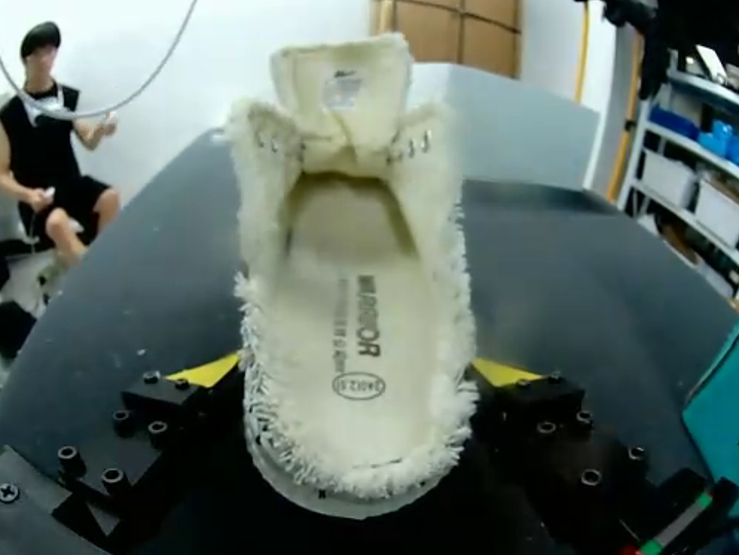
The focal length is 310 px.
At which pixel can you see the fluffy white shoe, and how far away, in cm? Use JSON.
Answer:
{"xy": [268, 284], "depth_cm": 10.9}

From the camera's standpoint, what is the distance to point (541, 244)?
0.25 meters

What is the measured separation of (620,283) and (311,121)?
27.1 cm

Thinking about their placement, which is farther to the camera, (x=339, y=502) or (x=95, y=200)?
(x=95, y=200)

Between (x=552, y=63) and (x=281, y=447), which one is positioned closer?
(x=281, y=447)

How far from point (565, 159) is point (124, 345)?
550 millimetres

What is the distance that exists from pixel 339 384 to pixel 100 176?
1933mm

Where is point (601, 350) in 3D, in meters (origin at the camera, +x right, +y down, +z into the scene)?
(0.139, 0.047, 0.148)

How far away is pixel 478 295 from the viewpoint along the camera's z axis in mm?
185

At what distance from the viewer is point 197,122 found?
1.23 meters

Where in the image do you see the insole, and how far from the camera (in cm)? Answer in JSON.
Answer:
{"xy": [359, 322], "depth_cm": 12.5}

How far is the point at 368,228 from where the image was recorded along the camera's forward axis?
15.1 centimetres

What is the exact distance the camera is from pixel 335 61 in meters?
0.14

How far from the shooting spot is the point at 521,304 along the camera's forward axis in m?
0.18

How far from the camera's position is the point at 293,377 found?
10.4 cm

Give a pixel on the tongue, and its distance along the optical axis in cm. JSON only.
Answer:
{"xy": [339, 84], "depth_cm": 14.6}

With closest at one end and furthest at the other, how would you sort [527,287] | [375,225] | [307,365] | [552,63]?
1. [307,365]
2. [375,225]
3. [527,287]
4. [552,63]

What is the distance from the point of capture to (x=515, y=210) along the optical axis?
312 millimetres

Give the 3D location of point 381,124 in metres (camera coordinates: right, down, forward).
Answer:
(0.007, -0.079, 0.149)

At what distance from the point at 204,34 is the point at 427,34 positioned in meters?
1.04
